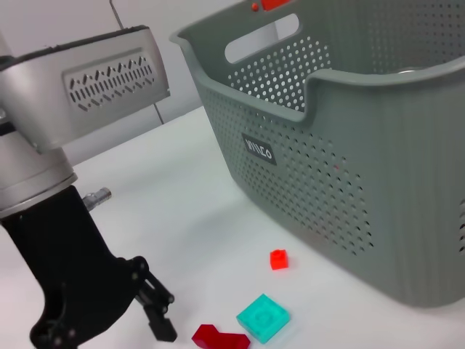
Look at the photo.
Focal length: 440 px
Compared to the small red block seen at column 278, row 257, is the grey-green storage bin seen at column 346, row 148 down or up on screen?
Answer:
up
If someone slid the teal block seen at column 264, row 318 over to the small red block seen at column 278, row 257, would it travel up or down in the frame?
Answer:
up
Does the grey-green storage bin seen at column 346, row 148 have to move farther from or closer to the camera to get to the small red block seen at column 278, row 257?
Answer:
farther
Is the width of the teal block seen at column 264, row 318 smaller than 19 millimetres? Write 1 for yes and 0 for no.
Answer:
0
